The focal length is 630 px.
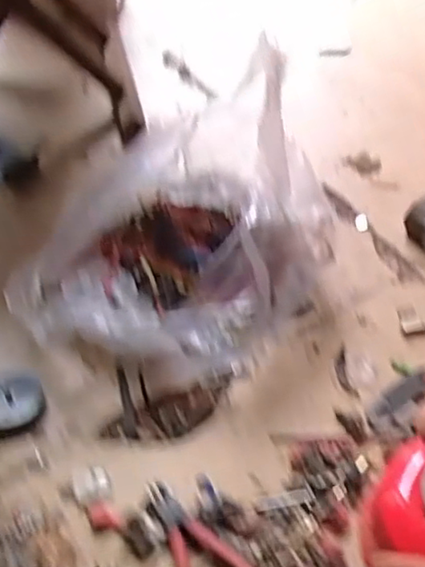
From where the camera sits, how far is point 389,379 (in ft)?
1.97

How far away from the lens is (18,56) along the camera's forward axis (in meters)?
0.92

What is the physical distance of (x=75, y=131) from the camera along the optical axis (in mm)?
900

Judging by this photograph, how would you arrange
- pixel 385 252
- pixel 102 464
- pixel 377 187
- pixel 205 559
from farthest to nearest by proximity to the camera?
pixel 377 187
pixel 385 252
pixel 102 464
pixel 205 559

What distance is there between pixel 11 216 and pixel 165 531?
41.9 centimetres

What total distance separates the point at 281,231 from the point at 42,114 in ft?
1.43

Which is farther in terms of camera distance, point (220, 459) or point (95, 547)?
point (220, 459)

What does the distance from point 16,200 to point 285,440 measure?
428mm

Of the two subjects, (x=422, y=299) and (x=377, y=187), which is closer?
(x=422, y=299)

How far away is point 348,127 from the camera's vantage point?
94.2 centimetres

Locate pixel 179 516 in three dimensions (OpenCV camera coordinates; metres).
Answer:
(-0.027, 0.190, 0.498)

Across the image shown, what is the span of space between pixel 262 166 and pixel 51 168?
328 mm

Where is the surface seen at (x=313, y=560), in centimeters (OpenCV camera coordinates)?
(7.9, 21.9, 47.2)

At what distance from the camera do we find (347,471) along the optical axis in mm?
528

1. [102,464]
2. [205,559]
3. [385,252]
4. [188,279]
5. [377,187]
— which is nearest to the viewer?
[205,559]

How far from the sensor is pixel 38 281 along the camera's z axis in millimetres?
618

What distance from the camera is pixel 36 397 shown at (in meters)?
0.58

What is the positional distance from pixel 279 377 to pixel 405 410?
0.12 metres

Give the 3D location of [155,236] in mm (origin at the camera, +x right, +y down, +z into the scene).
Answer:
(-63, -52, 720)

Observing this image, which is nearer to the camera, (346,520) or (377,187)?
(346,520)

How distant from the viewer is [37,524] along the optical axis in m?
0.50

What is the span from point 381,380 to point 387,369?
0.01 metres

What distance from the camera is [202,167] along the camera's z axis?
0.71m
